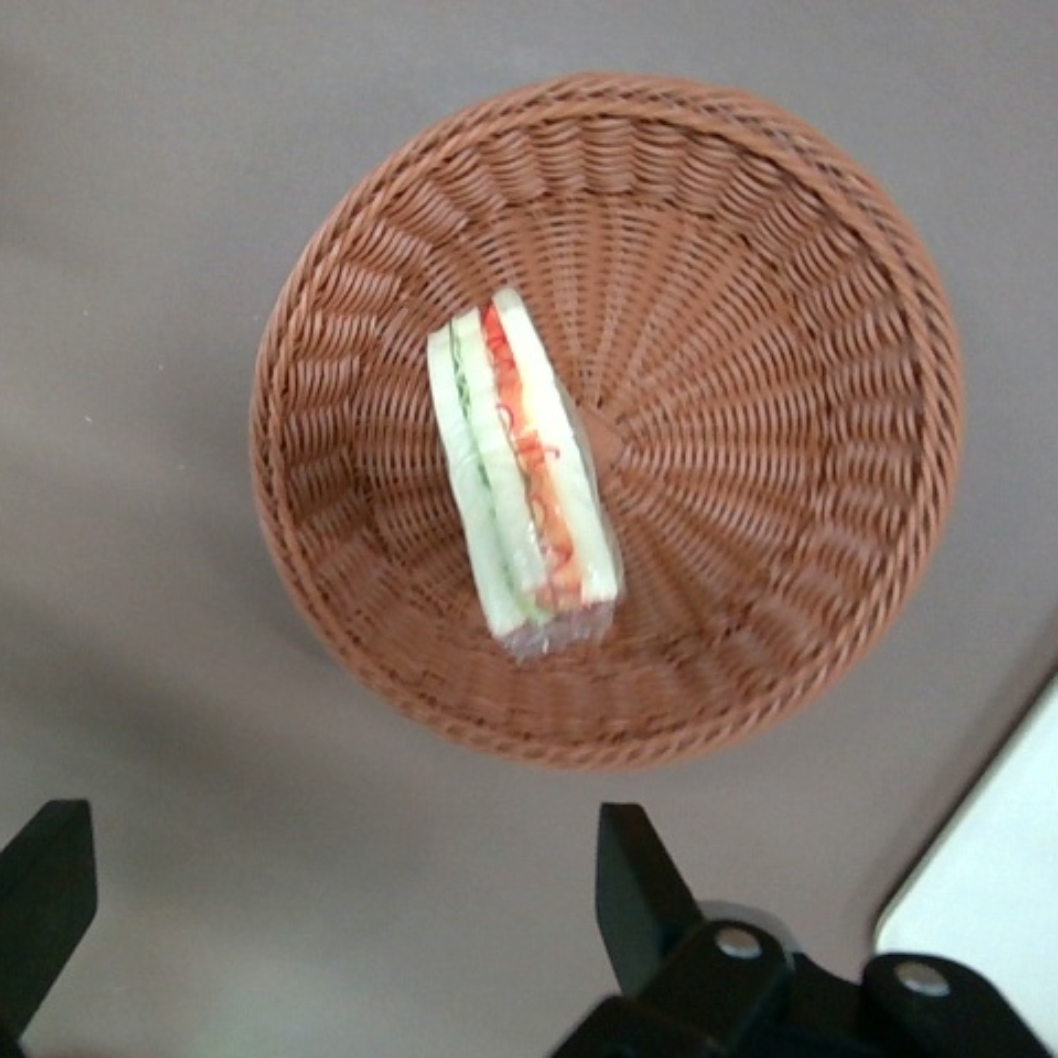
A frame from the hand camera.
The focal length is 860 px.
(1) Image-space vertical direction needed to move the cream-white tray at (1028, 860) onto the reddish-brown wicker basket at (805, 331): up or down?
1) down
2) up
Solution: 2) up
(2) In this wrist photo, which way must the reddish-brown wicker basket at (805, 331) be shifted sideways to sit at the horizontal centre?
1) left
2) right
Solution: 1) left
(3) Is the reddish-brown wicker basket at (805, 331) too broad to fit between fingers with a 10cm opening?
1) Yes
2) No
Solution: 1) Yes
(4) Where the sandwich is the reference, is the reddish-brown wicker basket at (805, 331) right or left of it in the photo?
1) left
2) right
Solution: 2) right
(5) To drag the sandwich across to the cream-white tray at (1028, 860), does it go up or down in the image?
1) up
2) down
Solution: 2) down
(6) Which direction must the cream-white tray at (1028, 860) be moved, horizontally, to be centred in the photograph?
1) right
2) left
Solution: 2) left
